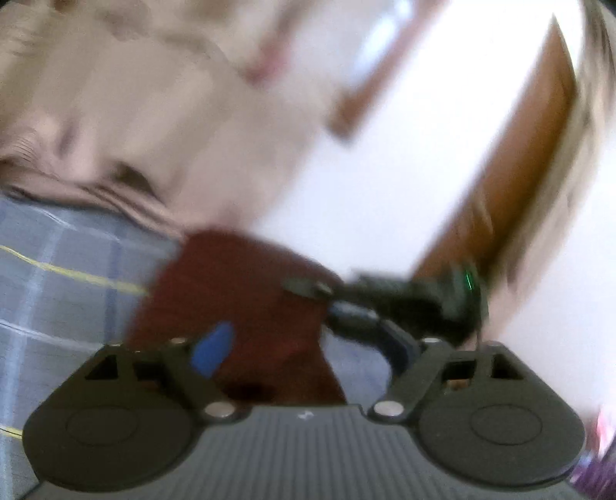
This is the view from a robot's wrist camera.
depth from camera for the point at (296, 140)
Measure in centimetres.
54.0
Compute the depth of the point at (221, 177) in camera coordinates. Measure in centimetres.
52.1
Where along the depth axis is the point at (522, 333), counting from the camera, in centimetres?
115.7
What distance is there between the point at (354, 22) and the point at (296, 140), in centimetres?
29.4
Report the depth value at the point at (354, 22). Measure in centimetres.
43.8
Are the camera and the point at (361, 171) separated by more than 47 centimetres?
Yes.
